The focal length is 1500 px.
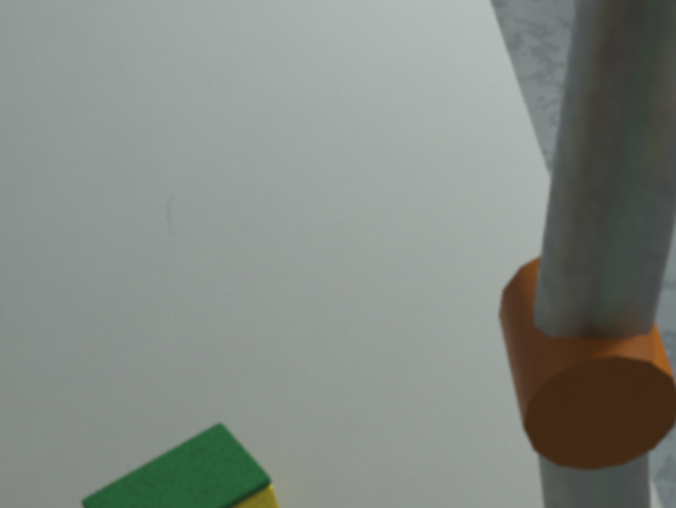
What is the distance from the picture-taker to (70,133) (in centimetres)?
119.4

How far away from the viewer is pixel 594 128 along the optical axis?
0.540m

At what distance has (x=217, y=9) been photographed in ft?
4.291

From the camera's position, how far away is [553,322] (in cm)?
60.2

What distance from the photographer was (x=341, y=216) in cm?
105.5

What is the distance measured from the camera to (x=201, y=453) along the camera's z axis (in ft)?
2.777
